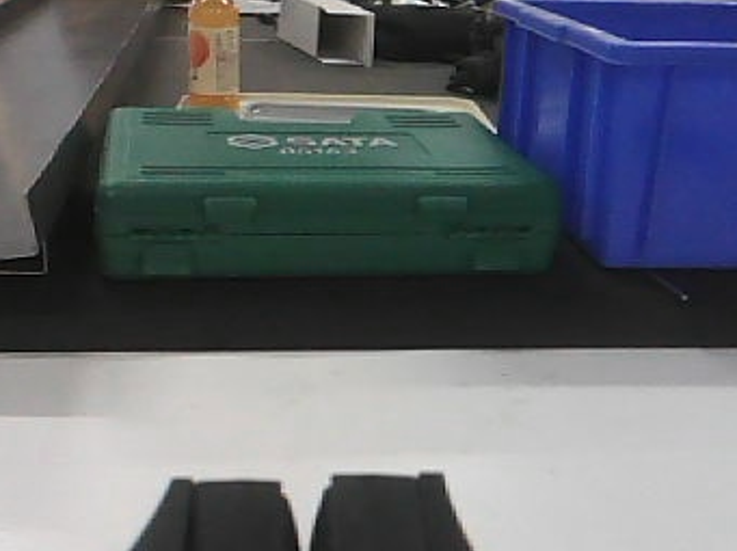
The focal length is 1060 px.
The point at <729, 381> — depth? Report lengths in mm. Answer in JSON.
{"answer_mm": 739}

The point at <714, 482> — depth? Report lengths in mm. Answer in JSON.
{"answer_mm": 608}

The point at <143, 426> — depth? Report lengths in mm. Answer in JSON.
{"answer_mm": 628}

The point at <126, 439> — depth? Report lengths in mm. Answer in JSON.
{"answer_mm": 612}

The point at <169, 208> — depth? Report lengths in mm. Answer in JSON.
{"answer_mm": 734}

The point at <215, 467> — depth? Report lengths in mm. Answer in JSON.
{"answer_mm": 589}

